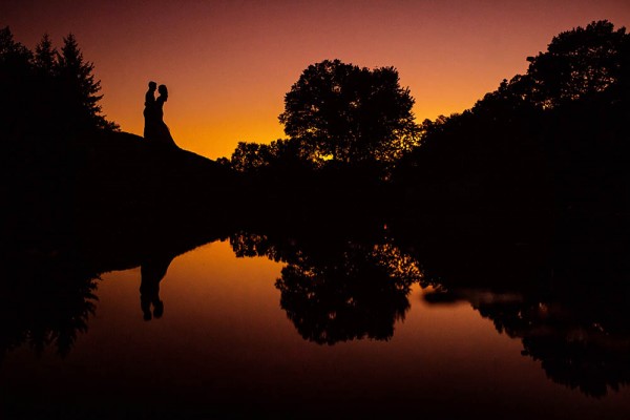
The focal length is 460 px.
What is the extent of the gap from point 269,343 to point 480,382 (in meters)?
2.54

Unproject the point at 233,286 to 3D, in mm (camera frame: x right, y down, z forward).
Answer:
(-1682, 1573, 9594)

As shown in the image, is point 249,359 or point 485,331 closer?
point 249,359

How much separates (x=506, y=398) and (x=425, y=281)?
5404mm

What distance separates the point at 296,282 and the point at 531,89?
35054 millimetres

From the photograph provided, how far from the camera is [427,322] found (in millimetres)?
6699

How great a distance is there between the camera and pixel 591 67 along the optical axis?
116 feet

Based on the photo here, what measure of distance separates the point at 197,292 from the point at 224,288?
68 cm

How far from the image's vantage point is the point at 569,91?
36.1m

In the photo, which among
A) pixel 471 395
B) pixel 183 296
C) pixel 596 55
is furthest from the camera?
pixel 596 55

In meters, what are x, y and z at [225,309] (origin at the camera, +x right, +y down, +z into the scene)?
(-1.49, 1.64, 7.68)

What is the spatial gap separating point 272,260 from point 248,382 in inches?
325

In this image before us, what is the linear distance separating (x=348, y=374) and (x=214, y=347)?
5.93 ft

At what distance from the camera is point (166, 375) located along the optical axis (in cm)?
471

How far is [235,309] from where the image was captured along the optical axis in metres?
7.68

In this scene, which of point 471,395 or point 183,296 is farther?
point 183,296

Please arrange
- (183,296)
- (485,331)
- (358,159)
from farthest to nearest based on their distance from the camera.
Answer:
(358,159) > (183,296) > (485,331)

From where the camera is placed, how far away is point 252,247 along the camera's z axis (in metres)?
15.8

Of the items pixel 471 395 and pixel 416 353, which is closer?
pixel 471 395

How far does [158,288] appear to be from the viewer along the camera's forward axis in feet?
29.4

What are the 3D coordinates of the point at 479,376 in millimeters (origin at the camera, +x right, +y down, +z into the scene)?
(1666, 1688, 4707)

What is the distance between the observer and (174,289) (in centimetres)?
892

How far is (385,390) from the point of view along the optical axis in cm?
436
